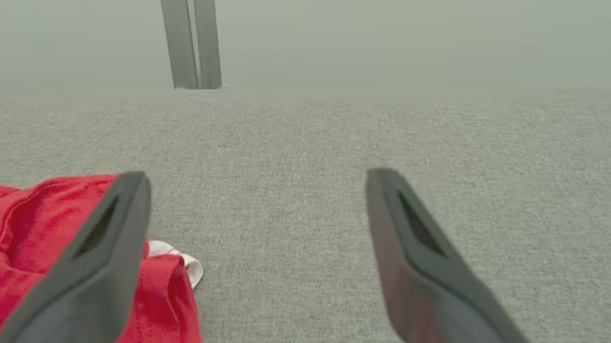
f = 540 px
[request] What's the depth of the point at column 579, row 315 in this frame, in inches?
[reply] About 10.6 inches.
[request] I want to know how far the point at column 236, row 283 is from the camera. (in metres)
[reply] About 0.277 metres.
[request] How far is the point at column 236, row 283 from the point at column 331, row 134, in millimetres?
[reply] About 167 millimetres.
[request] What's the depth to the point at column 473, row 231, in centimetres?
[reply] About 31.5 centimetres.
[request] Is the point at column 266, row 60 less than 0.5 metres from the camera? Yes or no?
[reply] No.
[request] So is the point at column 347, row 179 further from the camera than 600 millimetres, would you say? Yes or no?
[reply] No.
